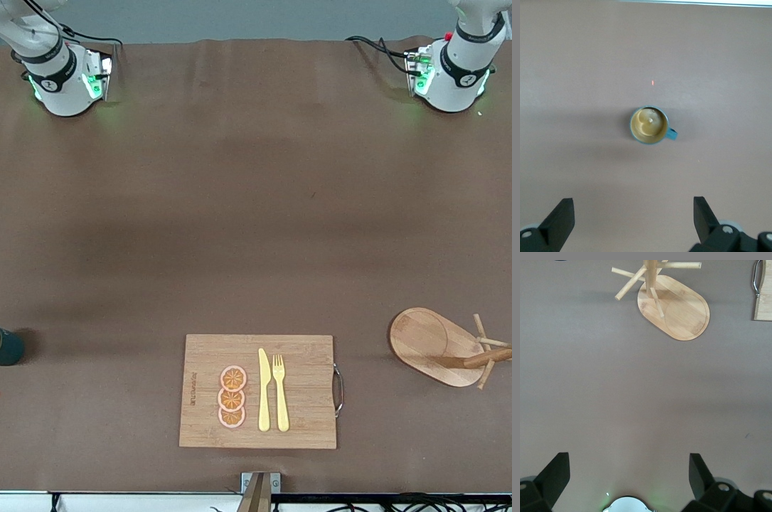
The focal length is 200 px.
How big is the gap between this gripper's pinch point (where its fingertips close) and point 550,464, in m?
0.061

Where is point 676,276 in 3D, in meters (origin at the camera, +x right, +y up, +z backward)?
(0.087, 0.311, -0.577)

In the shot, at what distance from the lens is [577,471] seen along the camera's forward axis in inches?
27.68

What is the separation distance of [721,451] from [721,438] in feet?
0.161

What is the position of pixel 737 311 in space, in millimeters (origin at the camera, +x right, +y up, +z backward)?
(264, 216, -591)

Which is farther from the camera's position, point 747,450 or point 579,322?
point 747,450

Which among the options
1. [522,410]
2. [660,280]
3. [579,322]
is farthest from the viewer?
[522,410]

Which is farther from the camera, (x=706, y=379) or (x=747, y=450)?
(x=747, y=450)

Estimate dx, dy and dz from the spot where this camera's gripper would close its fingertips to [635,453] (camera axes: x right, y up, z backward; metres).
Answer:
(-0.021, -0.164, -0.521)

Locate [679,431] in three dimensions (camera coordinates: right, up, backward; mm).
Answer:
(109, -148, -666)

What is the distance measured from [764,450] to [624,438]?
463 millimetres

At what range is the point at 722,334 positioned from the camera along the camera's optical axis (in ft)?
1.983

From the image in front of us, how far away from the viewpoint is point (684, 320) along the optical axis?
58.9cm

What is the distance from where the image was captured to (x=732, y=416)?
25.64 inches

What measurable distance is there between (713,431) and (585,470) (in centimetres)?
45.6

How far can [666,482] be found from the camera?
703 millimetres

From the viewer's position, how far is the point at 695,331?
595 millimetres

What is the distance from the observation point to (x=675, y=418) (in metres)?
0.658

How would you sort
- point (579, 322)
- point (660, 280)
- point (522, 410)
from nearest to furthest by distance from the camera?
point (660, 280), point (579, 322), point (522, 410)

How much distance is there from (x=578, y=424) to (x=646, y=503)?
1.226ft

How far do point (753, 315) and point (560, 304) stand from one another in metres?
0.566

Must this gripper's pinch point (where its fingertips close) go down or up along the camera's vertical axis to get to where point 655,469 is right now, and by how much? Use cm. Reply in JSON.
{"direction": "down", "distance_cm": 22.2}

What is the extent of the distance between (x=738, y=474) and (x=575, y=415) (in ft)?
1.906

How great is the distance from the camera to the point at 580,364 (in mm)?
630

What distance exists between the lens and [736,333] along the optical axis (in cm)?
60.3

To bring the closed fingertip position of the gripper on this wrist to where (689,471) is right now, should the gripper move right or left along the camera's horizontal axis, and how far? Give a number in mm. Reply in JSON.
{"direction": "right", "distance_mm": 46}
